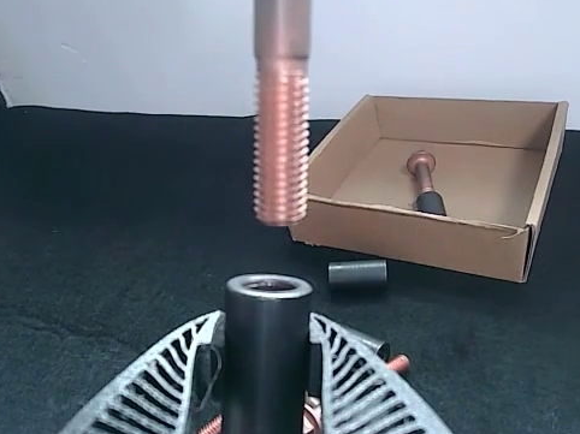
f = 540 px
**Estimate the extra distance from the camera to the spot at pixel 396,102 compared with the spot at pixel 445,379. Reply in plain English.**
19.1 centimetres behind.

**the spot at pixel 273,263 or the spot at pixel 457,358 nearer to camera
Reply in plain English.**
The spot at pixel 457,358, it seems.

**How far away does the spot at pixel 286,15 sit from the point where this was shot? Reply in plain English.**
I'd estimate 8.3 centimetres.

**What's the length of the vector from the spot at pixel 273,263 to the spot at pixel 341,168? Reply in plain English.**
They're about 10.4 centimetres apart.

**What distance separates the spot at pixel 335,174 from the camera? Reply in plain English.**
Estimated at 41.3 centimetres.

